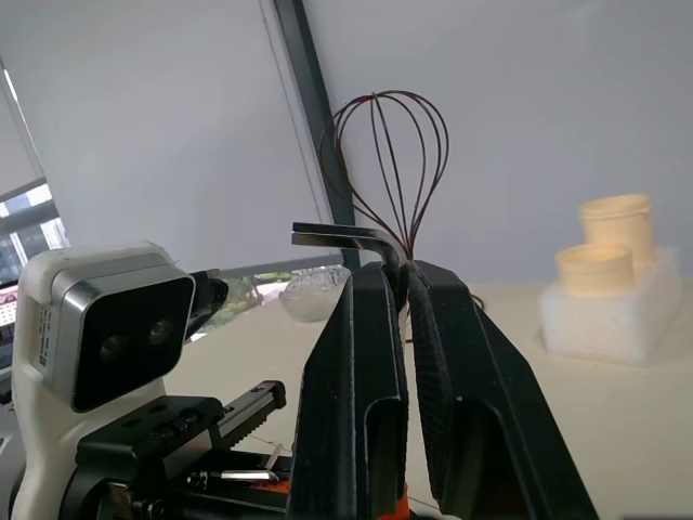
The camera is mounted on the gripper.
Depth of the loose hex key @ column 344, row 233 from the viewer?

10.9 cm

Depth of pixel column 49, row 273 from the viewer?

11.3 cm

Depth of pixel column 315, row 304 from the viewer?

67.9 cm

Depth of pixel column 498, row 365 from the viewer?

6.5 cm

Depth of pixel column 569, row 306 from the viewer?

36.8 cm

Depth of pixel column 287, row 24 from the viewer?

80.7 cm

